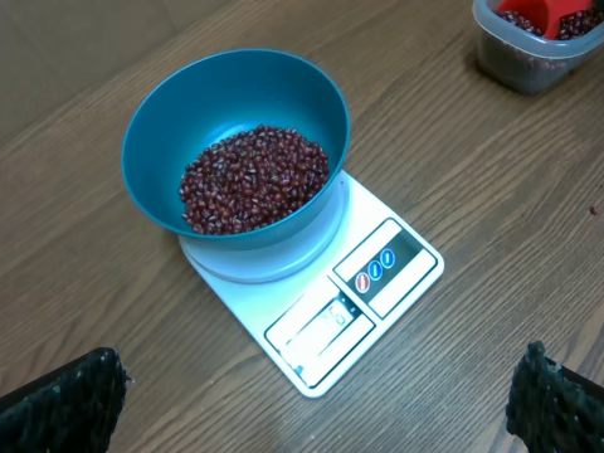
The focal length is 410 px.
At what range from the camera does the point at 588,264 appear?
31.9cm

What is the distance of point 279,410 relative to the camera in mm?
305

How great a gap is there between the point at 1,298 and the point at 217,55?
0.961ft

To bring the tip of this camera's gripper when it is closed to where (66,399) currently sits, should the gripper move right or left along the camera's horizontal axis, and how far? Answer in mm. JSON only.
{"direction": "left", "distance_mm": 48}

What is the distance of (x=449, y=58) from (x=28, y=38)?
44.2 cm

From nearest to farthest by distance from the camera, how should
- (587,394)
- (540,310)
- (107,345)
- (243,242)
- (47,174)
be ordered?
(587,394), (243,242), (540,310), (107,345), (47,174)

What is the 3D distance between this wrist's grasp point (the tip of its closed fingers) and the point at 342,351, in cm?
21.7

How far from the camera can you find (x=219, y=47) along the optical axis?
0.499 m

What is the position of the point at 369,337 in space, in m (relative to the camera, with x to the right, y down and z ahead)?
(0.051, 0.084, 0.305)

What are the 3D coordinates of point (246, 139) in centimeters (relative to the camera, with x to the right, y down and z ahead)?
(-4.9, -7.8, 36.7)

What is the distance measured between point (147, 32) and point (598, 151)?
509 mm

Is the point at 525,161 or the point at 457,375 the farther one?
the point at 525,161

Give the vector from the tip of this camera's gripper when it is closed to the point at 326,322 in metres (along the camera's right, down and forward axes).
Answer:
(0.015, 0.040, 0.216)

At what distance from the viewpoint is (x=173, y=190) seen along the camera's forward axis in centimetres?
34.5

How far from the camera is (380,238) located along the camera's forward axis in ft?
1.093

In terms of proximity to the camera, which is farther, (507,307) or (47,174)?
(47,174)

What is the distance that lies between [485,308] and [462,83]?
0.793 ft

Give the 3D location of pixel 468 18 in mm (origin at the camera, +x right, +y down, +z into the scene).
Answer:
(195, -243, 465)

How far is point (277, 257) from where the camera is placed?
1.041 feet

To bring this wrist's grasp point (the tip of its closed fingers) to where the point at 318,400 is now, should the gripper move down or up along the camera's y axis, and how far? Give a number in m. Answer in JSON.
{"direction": "down", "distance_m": 0.096}

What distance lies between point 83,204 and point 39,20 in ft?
0.633

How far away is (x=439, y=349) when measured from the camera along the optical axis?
12.11 inches

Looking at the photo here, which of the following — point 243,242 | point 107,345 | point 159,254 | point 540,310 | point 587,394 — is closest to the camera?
point 587,394

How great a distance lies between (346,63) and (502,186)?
0.220m

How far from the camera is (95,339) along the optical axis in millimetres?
352

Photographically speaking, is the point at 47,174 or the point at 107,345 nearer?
the point at 107,345

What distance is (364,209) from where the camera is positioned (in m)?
0.346
